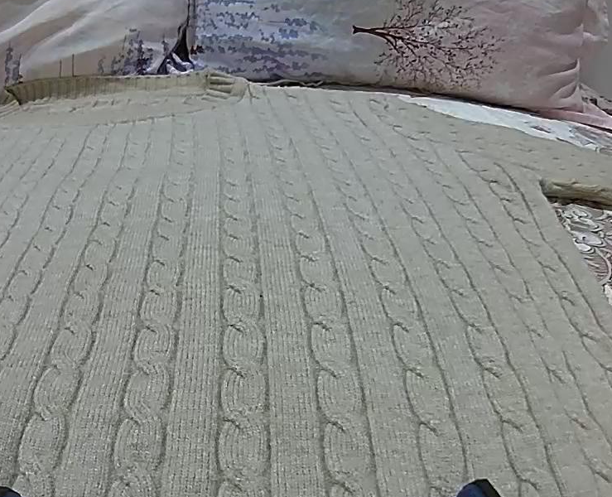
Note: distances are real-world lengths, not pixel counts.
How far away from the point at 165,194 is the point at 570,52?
1.534 feet

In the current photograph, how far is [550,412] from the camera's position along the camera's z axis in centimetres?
12.1

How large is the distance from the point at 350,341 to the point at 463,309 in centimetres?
4.2

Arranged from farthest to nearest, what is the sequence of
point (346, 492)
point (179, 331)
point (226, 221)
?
1. point (226, 221)
2. point (179, 331)
3. point (346, 492)

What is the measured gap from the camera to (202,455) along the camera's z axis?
4.00 inches

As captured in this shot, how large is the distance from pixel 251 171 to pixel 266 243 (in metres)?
0.065

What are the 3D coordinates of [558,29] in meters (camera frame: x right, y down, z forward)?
(0.260, -0.234, 0.444)

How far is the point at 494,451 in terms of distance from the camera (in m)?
0.109

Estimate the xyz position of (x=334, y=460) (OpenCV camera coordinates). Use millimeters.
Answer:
(7, 45, 104)

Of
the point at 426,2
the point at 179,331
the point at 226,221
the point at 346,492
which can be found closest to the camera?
the point at 346,492

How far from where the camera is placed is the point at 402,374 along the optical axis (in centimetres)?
12.9

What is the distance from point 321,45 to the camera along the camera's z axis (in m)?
0.440

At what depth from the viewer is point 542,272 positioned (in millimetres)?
181

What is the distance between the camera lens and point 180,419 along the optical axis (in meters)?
0.109

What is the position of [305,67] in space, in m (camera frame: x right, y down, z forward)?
(0.003, -0.167, 0.449)

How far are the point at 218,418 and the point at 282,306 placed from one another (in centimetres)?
4.6

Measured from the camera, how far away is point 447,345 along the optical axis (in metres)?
0.141

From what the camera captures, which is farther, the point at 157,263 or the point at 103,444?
the point at 157,263

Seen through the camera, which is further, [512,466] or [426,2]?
[426,2]

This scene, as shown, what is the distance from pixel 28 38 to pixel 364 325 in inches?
15.83

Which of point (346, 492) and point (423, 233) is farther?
point (423, 233)

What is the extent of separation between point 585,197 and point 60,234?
0.284 m

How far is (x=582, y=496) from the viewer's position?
97 millimetres
